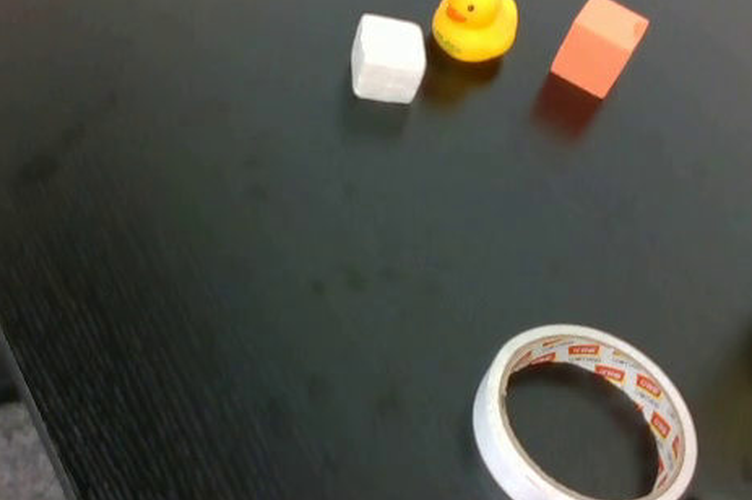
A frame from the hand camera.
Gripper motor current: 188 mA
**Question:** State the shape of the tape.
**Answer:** A round, hollow ring

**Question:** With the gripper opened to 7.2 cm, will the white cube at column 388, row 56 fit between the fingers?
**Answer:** yes

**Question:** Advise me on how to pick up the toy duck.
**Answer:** Grip it gently around the sides of its body so it isn't squashed.

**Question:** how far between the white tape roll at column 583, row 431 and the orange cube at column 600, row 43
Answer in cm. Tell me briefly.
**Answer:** Just about 21.8 cm.

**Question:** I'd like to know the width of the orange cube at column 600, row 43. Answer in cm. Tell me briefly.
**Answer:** Maybe 3.4 cm.

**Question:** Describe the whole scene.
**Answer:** Several small objects sit on a dark tabletop. A white block, a yellow rubber duck and an orange block are near the top of the view, and a roll of white tape lies at the lower right. Most of the table between them is empty.

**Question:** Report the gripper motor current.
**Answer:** 188 mA

